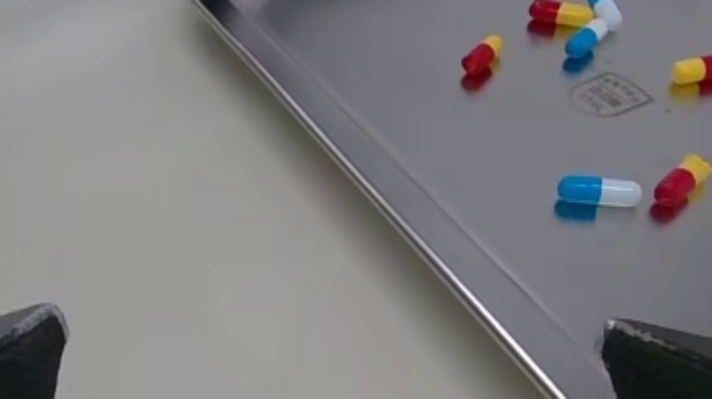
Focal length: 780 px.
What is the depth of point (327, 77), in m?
0.275
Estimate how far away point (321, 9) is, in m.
0.308
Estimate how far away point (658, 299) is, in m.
0.194
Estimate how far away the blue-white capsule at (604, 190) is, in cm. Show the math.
True size ≈ 2.2 cm
Opposite edges: (558, 187), (640, 194)
Size in the image = √((640 − 558)² + (194 − 187)²) = 82 px
Distance from the camera = focal length × true size ÷ size in the image = 780 × 2.2 ÷ 82 = 20.9 cm
